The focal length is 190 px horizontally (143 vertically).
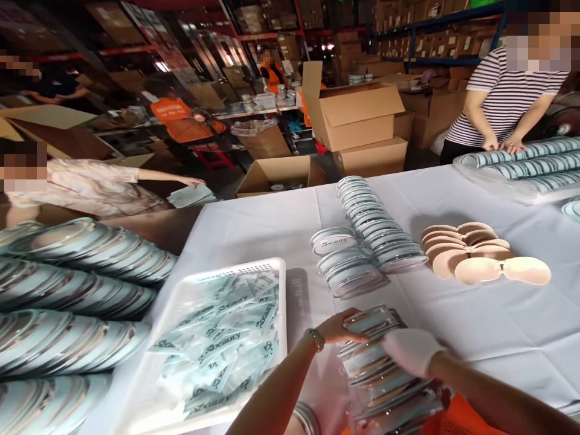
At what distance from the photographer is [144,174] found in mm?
1531

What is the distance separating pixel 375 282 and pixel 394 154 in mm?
1741

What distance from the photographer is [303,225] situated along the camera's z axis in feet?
2.954

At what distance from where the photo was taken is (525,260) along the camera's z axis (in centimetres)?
39.0

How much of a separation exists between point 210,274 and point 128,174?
121.6 cm

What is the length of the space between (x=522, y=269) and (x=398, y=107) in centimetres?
169.0

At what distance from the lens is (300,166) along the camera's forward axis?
1.893 m

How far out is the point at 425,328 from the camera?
42.2 centimetres

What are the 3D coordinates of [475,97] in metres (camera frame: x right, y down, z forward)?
(0.885, -0.795, 0.717)

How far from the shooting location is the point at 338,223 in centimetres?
82.1

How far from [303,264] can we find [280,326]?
0.281 m

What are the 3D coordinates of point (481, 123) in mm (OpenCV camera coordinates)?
(951, -649, 737)

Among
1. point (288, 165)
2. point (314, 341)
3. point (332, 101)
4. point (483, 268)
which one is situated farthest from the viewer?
point (288, 165)

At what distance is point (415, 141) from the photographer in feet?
7.563

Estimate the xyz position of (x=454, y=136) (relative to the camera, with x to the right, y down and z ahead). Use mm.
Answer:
(963, -659, 919)

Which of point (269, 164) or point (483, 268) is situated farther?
point (269, 164)

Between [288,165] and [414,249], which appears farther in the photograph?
[288,165]

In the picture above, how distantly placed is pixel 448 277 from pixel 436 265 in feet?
0.205

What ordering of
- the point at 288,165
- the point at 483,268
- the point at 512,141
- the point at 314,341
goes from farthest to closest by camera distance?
the point at 288,165, the point at 512,141, the point at 483,268, the point at 314,341

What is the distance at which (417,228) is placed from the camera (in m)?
0.666

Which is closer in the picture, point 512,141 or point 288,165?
point 512,141

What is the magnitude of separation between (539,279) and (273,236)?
3.189 ft

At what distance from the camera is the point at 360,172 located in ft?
6.500
